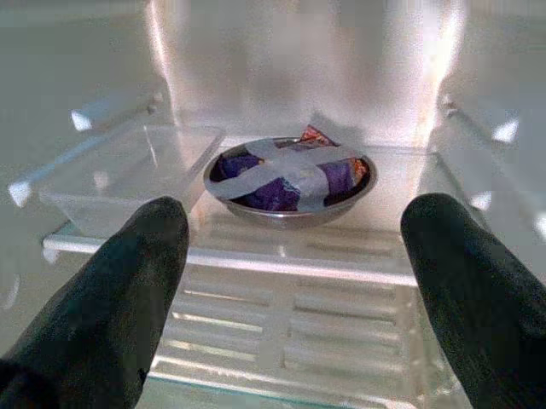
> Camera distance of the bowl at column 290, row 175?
about 29.7 cm
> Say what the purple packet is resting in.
The purple packet is resting in a round metal bowl.
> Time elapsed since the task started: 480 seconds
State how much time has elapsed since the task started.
480 seconds have elapsed since the task started.
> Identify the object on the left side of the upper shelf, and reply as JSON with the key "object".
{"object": "clear plastic container"}
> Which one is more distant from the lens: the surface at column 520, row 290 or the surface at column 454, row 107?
the surface at column 454, row 107
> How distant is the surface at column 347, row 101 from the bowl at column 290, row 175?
about 15.4 cm
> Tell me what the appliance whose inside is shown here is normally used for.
It is a refrigerator, normally used for keeping food and drinks cold.
